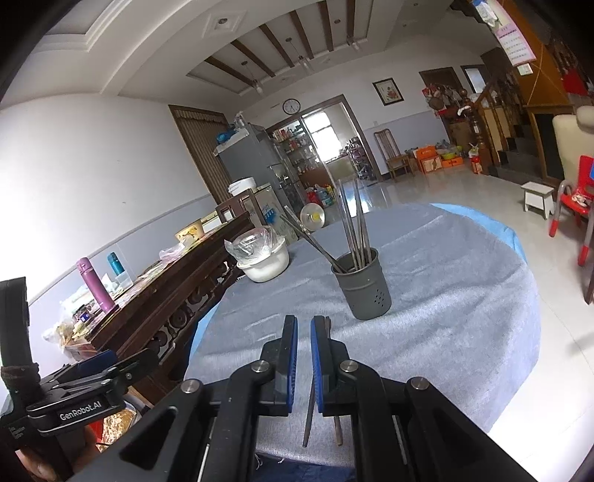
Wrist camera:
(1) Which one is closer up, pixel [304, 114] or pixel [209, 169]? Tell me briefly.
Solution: Pixel [209, 169] sits closer.
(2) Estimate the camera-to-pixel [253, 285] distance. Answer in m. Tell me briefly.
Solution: Approximately 0.72 metres.
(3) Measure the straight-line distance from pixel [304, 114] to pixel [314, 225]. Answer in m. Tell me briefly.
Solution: It's about 2.76 metres.
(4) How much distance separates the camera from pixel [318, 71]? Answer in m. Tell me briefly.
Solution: 3.32 metres, roughly.
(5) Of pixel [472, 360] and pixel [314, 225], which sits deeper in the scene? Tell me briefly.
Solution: Pixel [314, 225], it's more distant.
